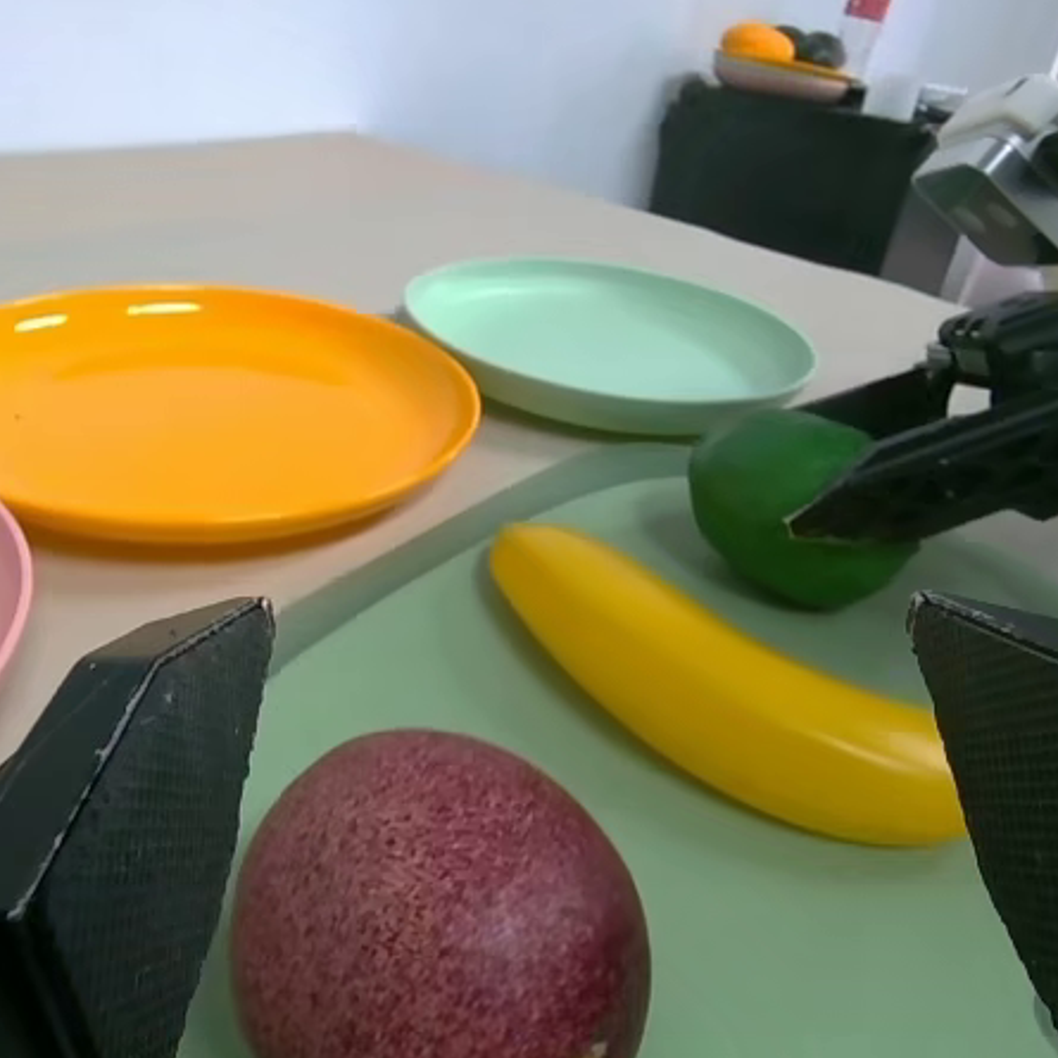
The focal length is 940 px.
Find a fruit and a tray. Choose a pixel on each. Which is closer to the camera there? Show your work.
Fruit: pixel (443, 952), depth ≈ 11.8 cm
Tray: pixel (764, 916), depth ≈ 18.5 cm
Depths: 11.8 < 18.5
Closer: fruit
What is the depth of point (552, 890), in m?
0.126
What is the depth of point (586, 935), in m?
0.125
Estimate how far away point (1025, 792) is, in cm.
8.0
